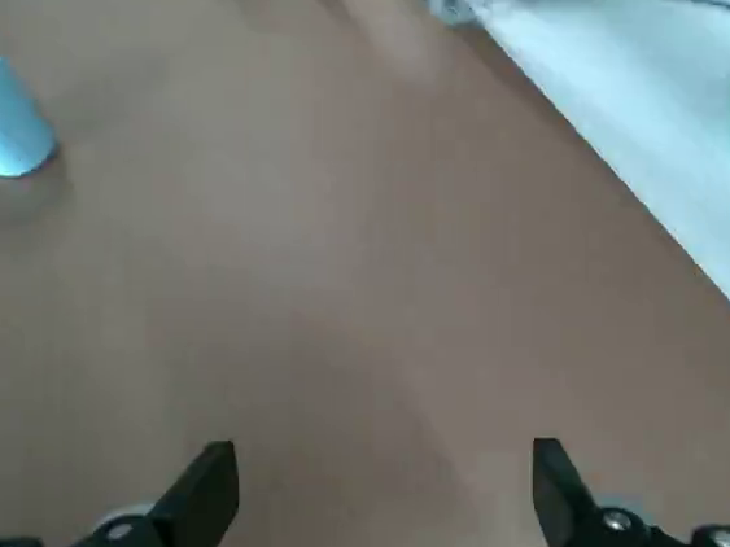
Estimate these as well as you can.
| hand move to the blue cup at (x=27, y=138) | left: 30.7 cm, then up: 12.9 cm, then forward: 26.3 cm |
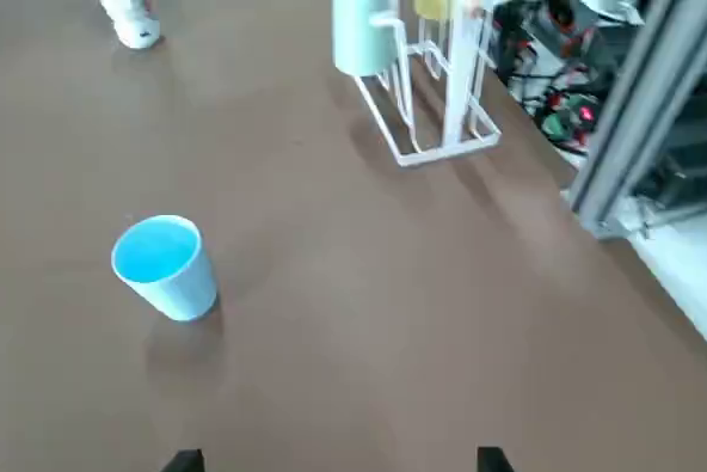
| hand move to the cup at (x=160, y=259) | left: 19.6 cm, then up: 4.8 cm, then forward: 29.8 cm |
